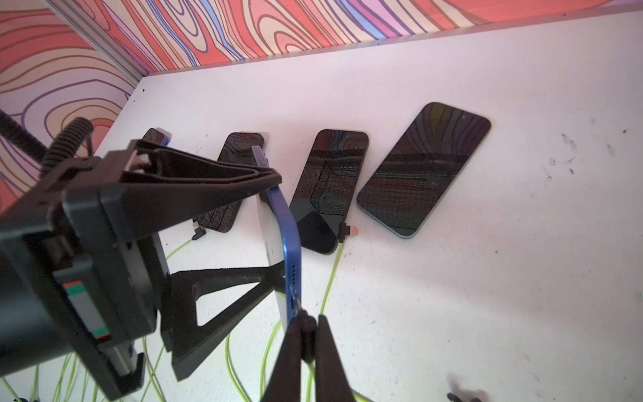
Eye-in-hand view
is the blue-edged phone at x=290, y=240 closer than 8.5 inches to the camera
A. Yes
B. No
A
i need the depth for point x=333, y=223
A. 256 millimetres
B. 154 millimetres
A
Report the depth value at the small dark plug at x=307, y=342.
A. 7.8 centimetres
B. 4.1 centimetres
A
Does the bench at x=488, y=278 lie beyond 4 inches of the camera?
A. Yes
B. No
A
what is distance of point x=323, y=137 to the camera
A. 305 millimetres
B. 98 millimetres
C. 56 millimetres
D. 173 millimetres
A
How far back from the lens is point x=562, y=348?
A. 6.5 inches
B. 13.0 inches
A
